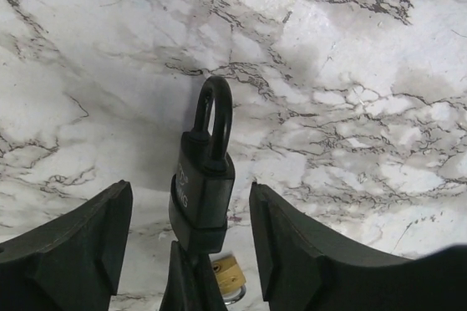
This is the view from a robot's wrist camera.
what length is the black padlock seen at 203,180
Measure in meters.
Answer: 0.092m.
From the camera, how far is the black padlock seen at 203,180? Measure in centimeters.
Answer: 15.5cm.
